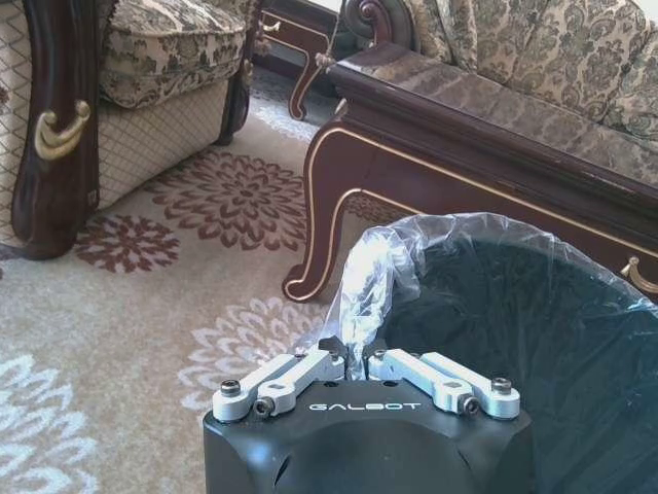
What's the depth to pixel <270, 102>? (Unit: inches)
77.9 in.

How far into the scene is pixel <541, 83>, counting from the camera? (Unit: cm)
199.5 cm.

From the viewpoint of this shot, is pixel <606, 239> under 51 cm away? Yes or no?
No.

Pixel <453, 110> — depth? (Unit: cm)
61.7 cm.

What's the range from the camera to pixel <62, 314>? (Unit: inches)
27.2 in.

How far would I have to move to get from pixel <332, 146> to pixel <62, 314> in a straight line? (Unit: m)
0.548 m.

